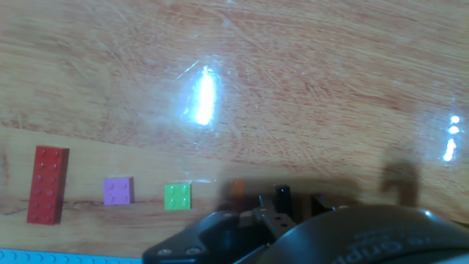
1. Depth estimate for the red brick at (47, 185), please. Measure in cm.
20.7
2. How far does the red brick at (47, 185) extend at its longest (cm)?
4.8
